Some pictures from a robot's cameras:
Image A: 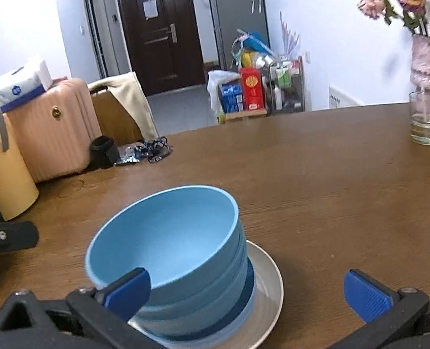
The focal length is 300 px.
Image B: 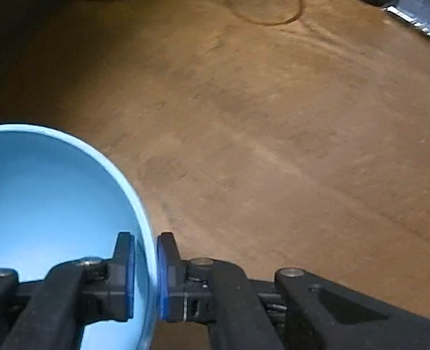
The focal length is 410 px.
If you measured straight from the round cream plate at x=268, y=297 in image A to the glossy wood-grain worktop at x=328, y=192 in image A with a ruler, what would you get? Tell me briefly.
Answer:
25.0cm or so.
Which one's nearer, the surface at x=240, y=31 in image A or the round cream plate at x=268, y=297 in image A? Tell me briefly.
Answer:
The round cream plate at x=268, y=297 in image A is closer to the camera.
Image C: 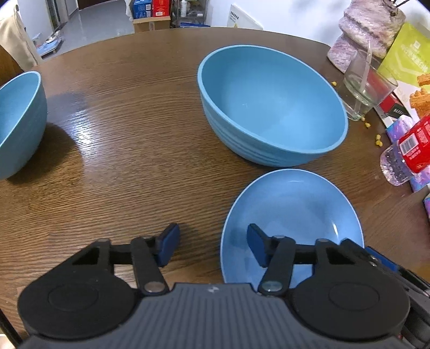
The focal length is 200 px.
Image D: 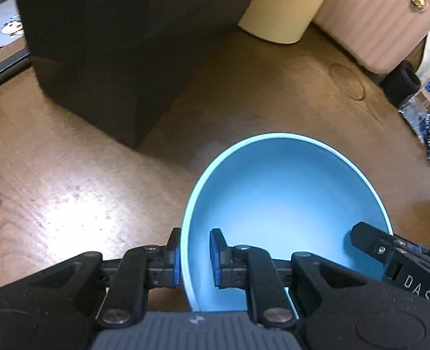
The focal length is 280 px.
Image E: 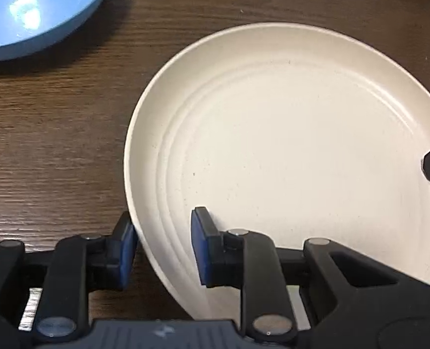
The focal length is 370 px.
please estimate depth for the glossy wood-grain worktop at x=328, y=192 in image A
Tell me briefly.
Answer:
That's 48.5cm.
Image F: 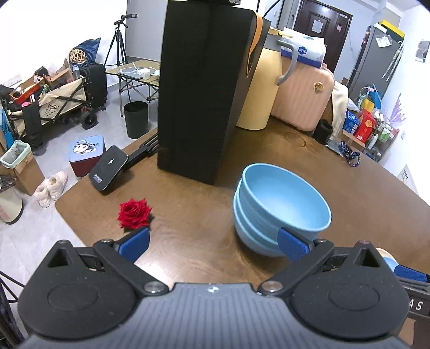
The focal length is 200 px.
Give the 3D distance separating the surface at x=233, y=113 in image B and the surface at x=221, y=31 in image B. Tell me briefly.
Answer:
About 9.5cm apart.
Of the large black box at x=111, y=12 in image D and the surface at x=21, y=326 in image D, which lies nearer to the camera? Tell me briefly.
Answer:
Pretty sure it's the surface at x=21, y=326 in image D.
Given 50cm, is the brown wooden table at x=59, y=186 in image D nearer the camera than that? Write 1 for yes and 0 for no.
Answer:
1
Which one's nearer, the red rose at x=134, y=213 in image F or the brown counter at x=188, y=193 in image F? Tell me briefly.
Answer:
The red rose is closer.
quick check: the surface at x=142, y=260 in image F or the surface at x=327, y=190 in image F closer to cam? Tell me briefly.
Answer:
The surface at x=142, y=260 in image F is closest.
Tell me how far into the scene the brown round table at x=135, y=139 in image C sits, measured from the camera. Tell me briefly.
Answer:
Depth: 20.8cm.
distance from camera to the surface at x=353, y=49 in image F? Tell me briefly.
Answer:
I'd estimate 308.9cm.
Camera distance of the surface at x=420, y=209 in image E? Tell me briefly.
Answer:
20.1cm.
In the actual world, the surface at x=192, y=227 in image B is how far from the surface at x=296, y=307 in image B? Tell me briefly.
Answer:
About 19.4cm apart.
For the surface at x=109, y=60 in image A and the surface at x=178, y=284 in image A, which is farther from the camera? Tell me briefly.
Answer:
I think the surface at x=109, y=60 in image A.
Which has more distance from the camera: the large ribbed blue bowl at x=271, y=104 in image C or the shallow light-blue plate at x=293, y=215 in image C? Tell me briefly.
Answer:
The large ribbed blue bowl is deeper.
